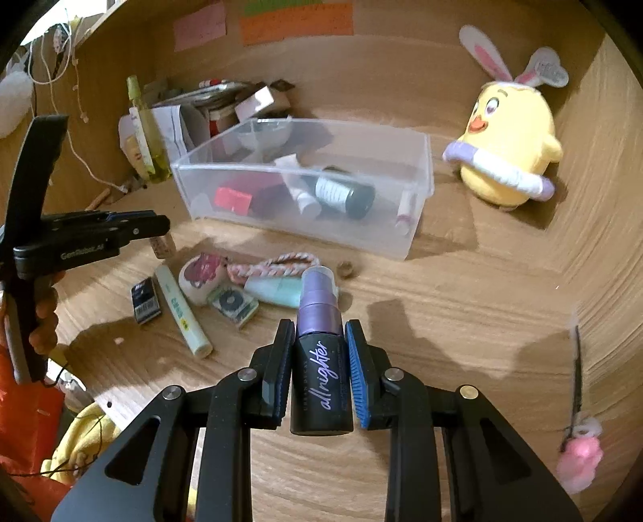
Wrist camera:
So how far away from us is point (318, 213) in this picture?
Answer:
21.1 cm
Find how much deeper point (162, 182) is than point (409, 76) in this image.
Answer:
9.0 cm
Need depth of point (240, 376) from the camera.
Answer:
7.4 cm
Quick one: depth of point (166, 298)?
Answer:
18.1 cm
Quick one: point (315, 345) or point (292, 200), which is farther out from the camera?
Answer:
point (292, 200)
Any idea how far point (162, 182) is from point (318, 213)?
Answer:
35.0 cm
